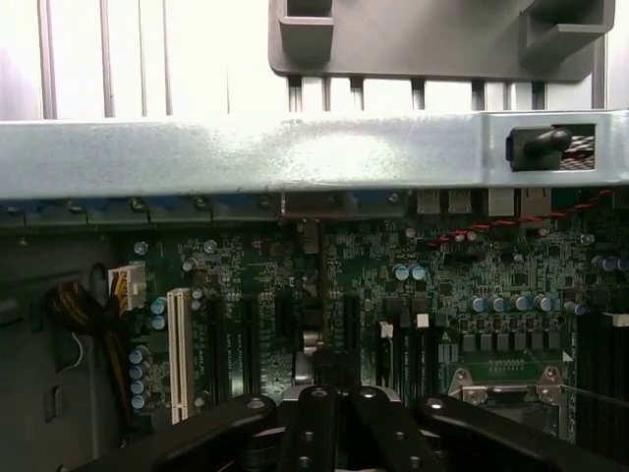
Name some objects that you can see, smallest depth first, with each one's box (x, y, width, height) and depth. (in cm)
black cable bundle: [44, 277, 88, 155]; 16.6 cm
white expansion slot: [167, 288, 27, 136]; 22.1 cm
black memory slot: [343, 294, 18, 61]; 22.5 cm
blue silver capacitor: [393, 264, 17, 17]; 22.6 cm
blue silver capacitor: [150, 297, 17, 18]; 22.6 cm
blue silver capacitor: [150, 315, 16, 15]; 22.6 cm
blue silver capacitor: [510, 295, 19, 17]; 22.6 cm
blue silver capacitor: [411, 265, 16, 16]; 22.7 cm
blue silver capacitor: [129, 362, 20, 18]; 22.7 cm
blue silver capacitor: [129, 345, 20, 19]; 22.7 cm
blue silver capacitor: [534, 294, 19, 18]; 22.7 cm
blue silver capacitor: [488, 295, 18, 18]; 22.7 cm
blue silver capacitor: [130, 381, 15, 14]; 22.7 cm
blue silver capacitor: [131, 391, 19, 18]; 22.8 cm
black memory slot: [423, 326, 18, 68]; 22.9 cm
blue silver capacitor: [563, 301, 24, 15]; 23.2 cm
black memory slot: [240, 296, 21, 97]; 23.4 cm
black memory slot: [206, 297, 25, 108]; 23.4 cm
green computer motherboard: [120, 199, 509, 242]; 23.5 cm
gray plastic part: [268, 0, 347, 82]; 23.8 cm

